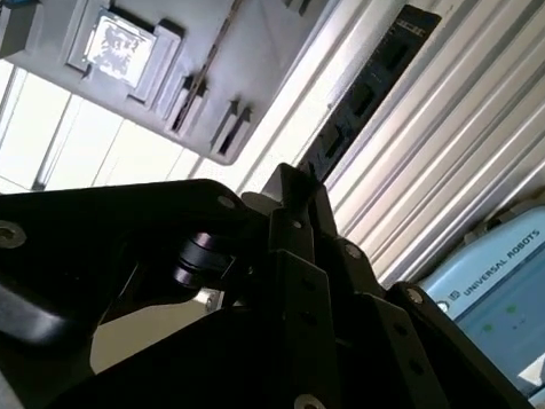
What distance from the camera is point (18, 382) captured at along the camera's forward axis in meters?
0.064

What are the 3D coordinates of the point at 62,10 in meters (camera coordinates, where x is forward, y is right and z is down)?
(0.289, -0.133, -0.123)

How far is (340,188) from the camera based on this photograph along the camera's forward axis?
37.0 cm

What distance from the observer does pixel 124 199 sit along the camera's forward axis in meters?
0.093

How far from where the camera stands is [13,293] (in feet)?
0.217

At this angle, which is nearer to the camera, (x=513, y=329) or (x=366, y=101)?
(x=366, y=101)

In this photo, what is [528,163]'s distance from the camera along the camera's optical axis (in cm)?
36.6

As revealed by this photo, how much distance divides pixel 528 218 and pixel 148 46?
311 millimetres

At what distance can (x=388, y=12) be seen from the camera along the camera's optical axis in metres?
0.305

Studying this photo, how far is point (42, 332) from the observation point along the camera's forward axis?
6.8 centimetres

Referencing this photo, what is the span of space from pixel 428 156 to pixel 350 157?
63mm

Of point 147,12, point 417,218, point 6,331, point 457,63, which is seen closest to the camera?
point 6,331

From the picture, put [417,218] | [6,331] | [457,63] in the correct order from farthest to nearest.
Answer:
[417,218], [457,63], [6,331]

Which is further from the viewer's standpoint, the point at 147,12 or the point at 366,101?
the point at 147,12

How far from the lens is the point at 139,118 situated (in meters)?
0.325

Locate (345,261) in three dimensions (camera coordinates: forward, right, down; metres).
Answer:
(0.114, 0.018, 0.014)

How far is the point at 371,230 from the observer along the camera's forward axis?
392mm

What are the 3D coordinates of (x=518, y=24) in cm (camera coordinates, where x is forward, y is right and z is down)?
(31.2, 17.2, -12.6)

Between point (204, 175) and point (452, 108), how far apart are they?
0.649 ft

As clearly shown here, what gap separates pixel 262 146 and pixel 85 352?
0.935ft

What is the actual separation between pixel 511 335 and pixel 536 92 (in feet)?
0.741

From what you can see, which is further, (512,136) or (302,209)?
(512,136)

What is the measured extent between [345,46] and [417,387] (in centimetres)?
28.0
